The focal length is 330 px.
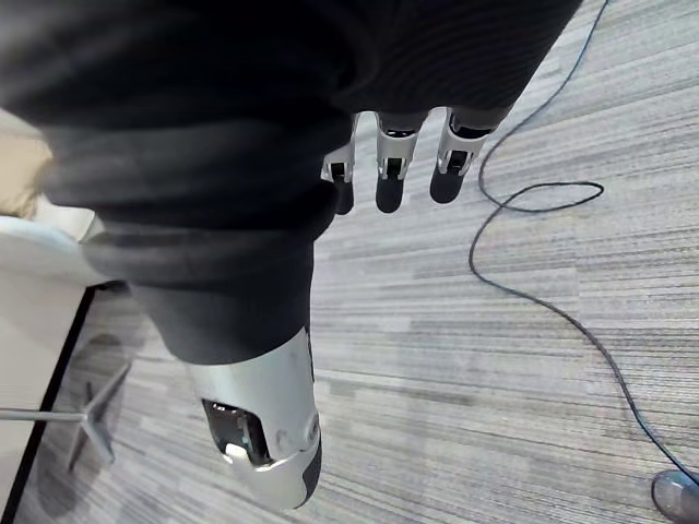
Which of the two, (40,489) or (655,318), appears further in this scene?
(40,489)

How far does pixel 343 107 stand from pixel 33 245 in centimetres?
154.1

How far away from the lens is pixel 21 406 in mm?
1453

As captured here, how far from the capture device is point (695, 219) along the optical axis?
542 millimetres

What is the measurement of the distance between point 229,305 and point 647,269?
736 mm

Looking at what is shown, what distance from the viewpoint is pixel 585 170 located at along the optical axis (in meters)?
0.67

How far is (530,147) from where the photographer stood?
749mm

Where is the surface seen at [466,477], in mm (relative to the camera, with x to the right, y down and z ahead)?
(225, 362, 588)

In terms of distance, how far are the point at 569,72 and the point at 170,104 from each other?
99.9cm

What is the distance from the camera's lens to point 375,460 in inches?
26.91

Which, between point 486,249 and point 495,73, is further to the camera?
point 486,249

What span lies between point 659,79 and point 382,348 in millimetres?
796

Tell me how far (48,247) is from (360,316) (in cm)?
115.5

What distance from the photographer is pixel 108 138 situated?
4.4 cm

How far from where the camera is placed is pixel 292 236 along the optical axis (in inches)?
2.20

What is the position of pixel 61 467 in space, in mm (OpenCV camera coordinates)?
(-1152, 797, 1337)

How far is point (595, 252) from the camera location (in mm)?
606

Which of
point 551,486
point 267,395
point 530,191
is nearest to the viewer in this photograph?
point 267,395

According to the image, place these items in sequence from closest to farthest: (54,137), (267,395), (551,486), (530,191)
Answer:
(54,137)
(267,395)
(551,486)
(530,191)

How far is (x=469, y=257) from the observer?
73.3cm

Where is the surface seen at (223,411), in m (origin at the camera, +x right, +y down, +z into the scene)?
(-0.024, 0.027, 0.066)

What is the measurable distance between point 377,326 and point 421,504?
358 mm

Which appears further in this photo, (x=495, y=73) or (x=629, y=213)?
(x=629, y=213)
